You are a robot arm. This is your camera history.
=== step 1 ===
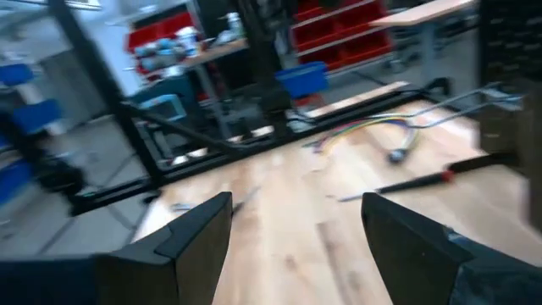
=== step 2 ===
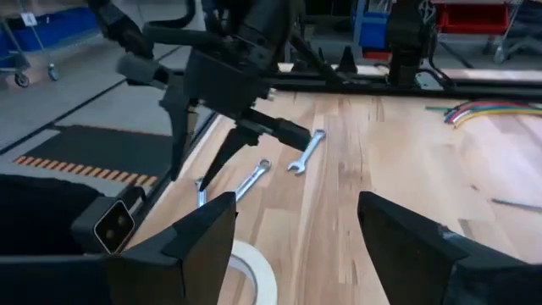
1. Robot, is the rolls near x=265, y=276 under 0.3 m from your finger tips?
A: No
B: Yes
B
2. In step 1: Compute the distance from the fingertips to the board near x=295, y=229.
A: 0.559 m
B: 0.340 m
B
